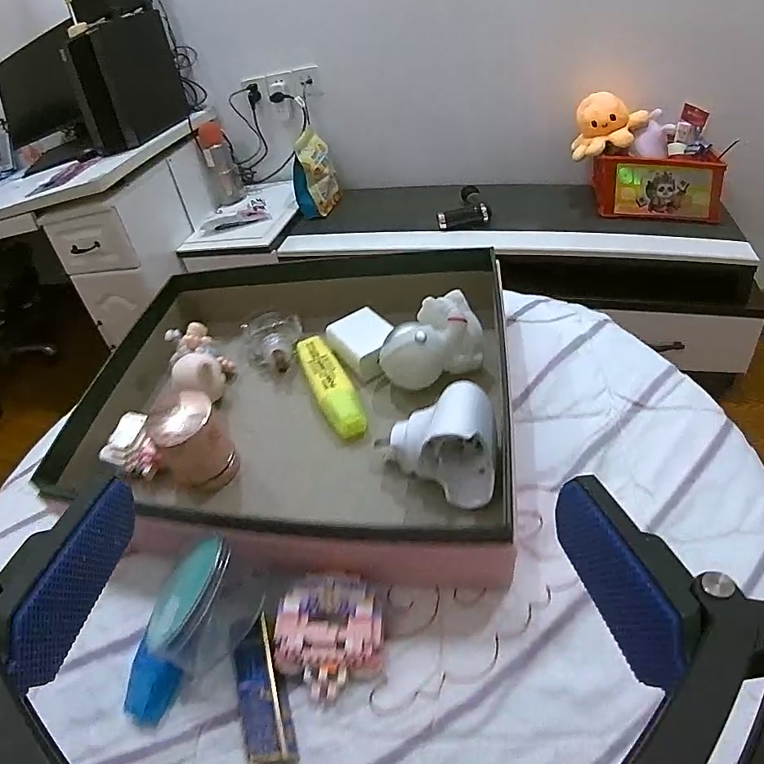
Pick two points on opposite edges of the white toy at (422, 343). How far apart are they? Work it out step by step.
Physical span ≈ 7.0 cm
Edges: (379, 359), (478, 324)
Apparent span = √((478 − 379)² + (359 − 324)²) = 105 px
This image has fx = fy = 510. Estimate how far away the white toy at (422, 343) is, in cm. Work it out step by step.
Depth = focal length × physical span / apparent span = 510 × 7.0 / 105 = 34.0 cm
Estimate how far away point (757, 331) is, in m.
0.907
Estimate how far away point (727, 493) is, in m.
0.215
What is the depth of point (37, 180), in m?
1.341
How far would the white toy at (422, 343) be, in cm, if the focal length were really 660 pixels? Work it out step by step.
Depth = focal length × physical span / apparent span = 660 × 7.0 / 105 = 44.0 cm
